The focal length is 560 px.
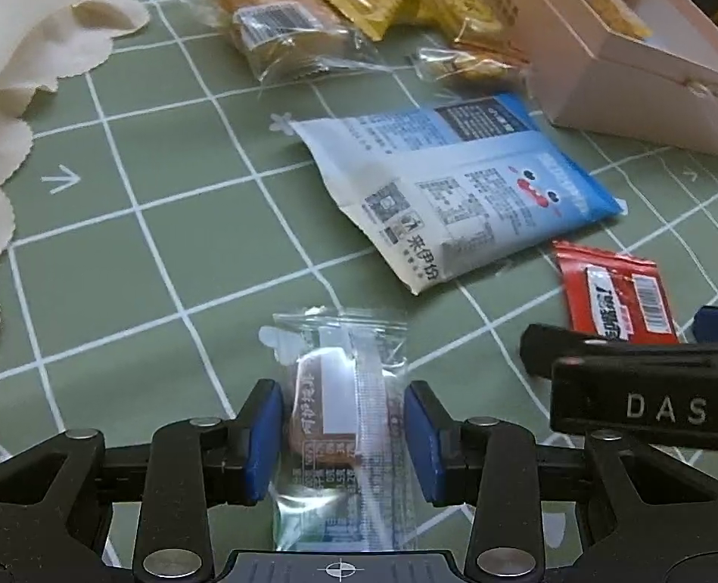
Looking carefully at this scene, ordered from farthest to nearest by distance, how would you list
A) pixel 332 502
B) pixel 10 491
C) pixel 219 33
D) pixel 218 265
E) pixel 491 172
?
pixel 219 33 > pixel 491 172 > pixel 218 265 > pixel 332 502 > pixel 10 491

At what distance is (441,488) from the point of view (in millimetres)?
101

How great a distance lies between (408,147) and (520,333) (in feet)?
0.286

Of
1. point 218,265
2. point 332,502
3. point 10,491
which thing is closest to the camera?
point 10,491

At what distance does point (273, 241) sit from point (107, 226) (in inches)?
2.39

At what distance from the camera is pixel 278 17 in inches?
8.59

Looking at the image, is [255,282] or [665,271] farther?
[665,271]

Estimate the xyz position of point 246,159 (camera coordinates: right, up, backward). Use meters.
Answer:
(-0.045, 0.053, -0.221)

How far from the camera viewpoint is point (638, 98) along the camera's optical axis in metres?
0.291

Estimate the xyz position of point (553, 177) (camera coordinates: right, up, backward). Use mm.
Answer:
(91, 52, -249)

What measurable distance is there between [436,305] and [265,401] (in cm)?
9.6

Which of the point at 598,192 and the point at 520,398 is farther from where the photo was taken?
the point at 598,192

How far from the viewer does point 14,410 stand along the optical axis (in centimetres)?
14.2

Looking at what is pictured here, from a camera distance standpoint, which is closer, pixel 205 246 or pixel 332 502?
pixel 332 502

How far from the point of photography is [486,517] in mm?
71

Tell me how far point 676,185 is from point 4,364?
0.355 metres

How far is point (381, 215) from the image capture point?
0.207 metres

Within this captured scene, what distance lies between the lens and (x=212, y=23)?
0.880 feet

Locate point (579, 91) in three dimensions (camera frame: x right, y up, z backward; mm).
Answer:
(122, 108, -281)

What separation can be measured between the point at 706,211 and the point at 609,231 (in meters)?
0.103

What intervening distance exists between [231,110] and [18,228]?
10.6 centimetres

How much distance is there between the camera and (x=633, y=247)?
0.850 feet

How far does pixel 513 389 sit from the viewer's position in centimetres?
19.5
